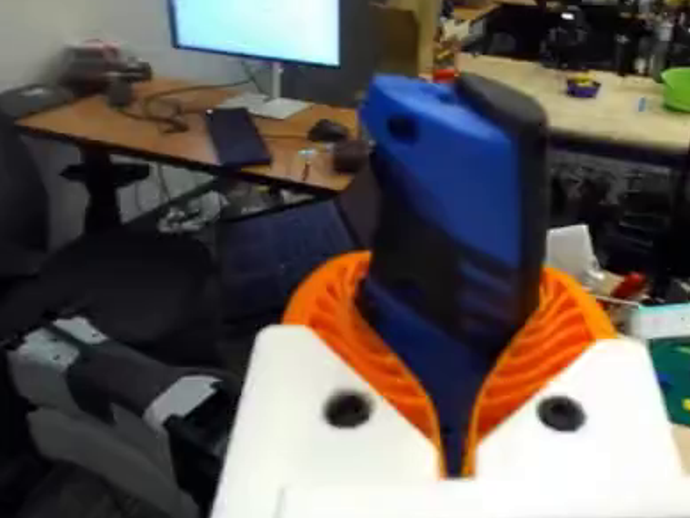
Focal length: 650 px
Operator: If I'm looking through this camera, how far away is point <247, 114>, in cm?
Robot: 201.9
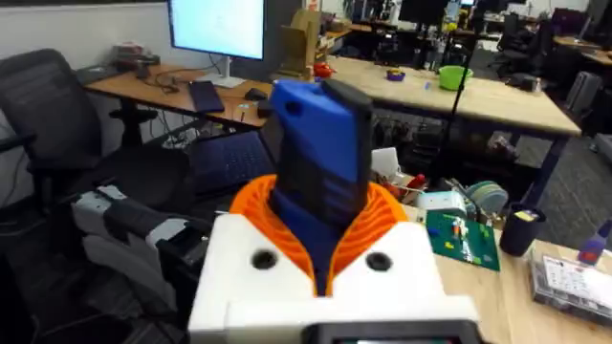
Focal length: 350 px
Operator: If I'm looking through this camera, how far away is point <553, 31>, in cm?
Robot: 554.7
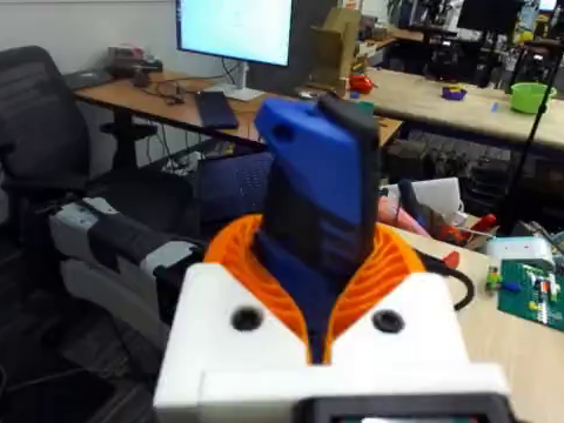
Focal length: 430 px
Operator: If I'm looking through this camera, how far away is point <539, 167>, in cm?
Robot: 240.1
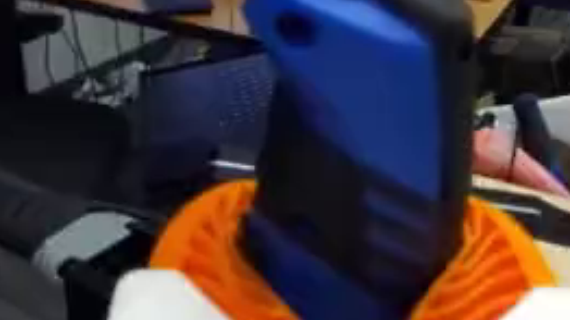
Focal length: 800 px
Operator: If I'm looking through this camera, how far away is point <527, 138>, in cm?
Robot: 109.7
